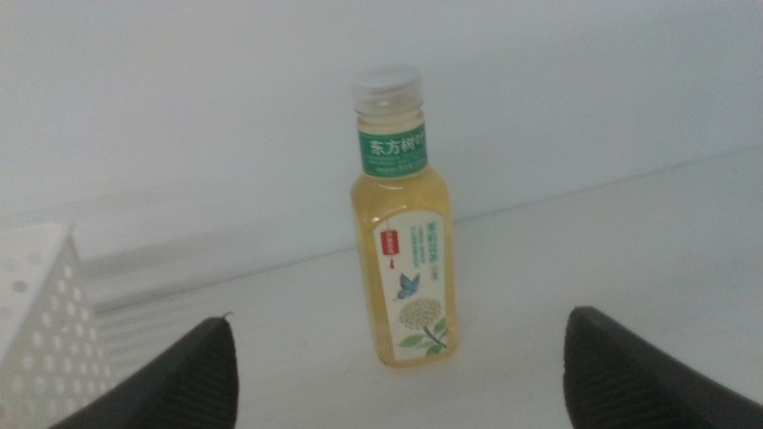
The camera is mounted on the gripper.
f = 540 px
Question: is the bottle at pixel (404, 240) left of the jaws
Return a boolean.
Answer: false

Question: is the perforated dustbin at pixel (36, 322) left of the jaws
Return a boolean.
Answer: true

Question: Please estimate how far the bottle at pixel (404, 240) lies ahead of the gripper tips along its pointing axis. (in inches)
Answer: 8.2 inches ahead.

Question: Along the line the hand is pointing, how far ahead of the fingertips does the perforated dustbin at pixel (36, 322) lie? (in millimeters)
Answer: 145 millimeters or so.

